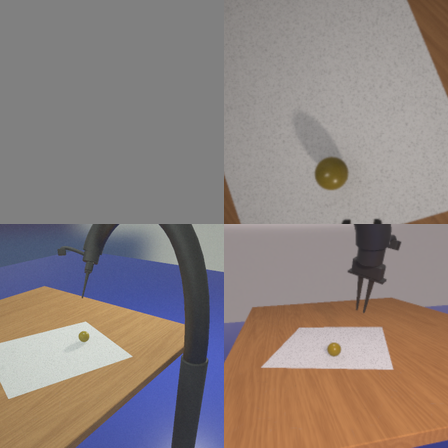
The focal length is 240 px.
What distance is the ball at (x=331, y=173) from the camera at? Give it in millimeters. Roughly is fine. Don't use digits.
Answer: Two hundred ninety-two millimetres.
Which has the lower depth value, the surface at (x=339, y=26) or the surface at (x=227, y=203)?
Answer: The surface at (x=339, y=26).
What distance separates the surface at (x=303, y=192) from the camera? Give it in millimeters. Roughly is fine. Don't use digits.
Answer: Three hundred fifty-six millimetres.
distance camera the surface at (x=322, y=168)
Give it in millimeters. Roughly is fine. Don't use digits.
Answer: Two hundred ninety-seven millimetres.
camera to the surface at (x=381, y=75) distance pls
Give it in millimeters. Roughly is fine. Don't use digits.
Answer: Three hundred thirteen millimetres.
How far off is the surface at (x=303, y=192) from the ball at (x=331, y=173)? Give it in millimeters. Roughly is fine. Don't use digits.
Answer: Eighty-eight millimetres.
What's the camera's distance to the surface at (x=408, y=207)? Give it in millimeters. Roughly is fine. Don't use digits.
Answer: Two hundred eighty-four millimetres.
